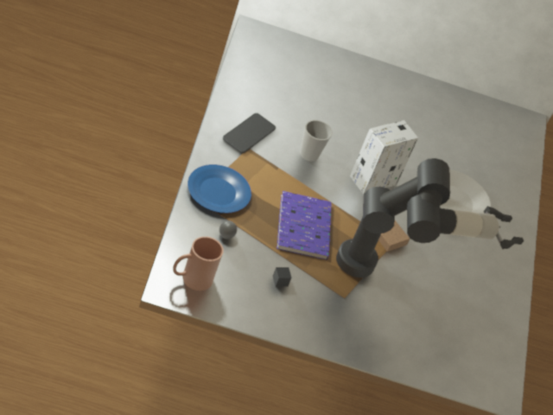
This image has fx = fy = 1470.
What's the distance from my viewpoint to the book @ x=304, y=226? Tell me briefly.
I'd say 352 cm.
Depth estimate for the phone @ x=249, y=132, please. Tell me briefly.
It's roughly 370 cm from the lens.
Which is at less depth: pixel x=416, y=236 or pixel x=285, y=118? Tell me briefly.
Closer: pixel x=416, y=236
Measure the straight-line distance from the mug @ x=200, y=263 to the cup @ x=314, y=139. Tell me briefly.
Roughly 54 cm.
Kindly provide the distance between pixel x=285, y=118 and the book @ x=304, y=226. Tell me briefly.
Roughly 39 cm.
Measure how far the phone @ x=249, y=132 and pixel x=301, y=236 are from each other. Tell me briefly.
~35 cm
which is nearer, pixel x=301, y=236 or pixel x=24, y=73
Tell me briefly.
Pixel x=301, y=236 is nearer.
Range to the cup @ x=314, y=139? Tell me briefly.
Looks like 363 cm.
